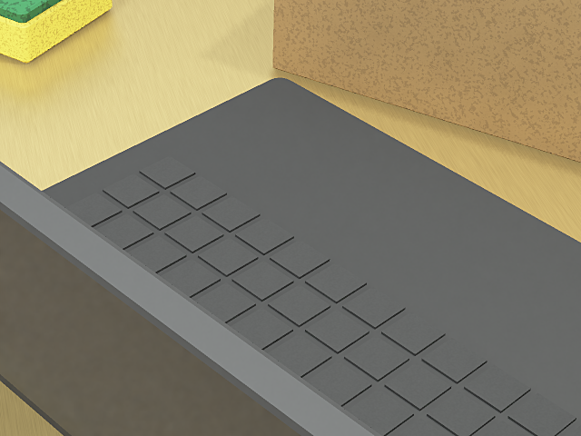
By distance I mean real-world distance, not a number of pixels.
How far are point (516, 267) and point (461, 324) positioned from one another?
4.1 cm

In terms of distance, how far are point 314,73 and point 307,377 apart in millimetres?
211

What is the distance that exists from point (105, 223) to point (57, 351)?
0.641 feet

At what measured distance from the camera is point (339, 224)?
1.829 ft

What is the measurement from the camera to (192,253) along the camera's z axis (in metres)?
0.54

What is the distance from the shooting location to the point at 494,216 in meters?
0.56

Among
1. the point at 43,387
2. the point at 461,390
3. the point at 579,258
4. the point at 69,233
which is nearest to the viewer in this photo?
the point at 69,233

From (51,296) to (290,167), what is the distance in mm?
284

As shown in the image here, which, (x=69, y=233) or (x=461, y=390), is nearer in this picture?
(x=69, y=233)

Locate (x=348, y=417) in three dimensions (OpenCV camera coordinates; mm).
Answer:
(9, 32, 234)

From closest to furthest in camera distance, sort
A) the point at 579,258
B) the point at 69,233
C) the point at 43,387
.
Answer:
the point at 69,233, the point at 43,387, the point at 579,258

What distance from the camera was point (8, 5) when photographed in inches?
25.87

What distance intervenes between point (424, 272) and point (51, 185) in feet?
0.53

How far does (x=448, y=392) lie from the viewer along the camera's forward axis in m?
0.48

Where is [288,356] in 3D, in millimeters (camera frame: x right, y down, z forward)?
(-1, 48, 495)

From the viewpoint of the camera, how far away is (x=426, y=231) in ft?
1.82

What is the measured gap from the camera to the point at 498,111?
0.62m

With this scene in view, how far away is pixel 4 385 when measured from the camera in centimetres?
49.8

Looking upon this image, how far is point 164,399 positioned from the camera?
0.30 m

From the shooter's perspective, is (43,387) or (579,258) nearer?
(43,387)

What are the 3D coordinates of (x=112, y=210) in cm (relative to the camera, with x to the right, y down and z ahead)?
(-6.9, -0.3, 55.9)

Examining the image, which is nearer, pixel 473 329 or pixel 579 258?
pixel 473 329

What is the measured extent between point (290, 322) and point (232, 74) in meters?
0.19
